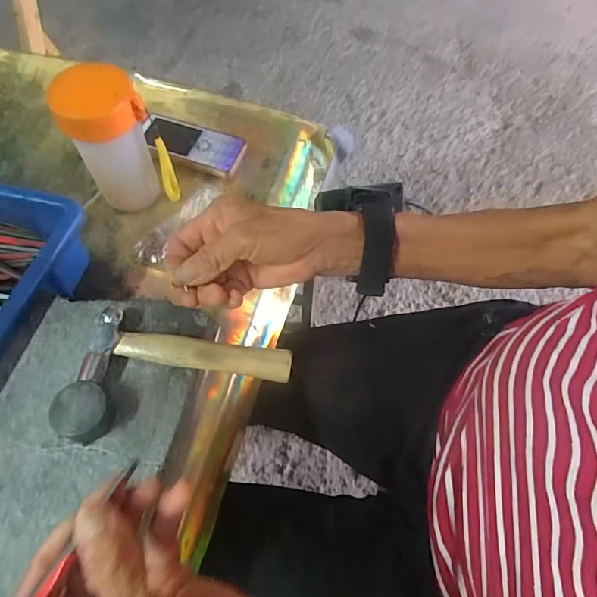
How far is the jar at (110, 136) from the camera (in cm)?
43.2
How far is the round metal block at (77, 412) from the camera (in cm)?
31.5
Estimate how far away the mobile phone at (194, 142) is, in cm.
52.3
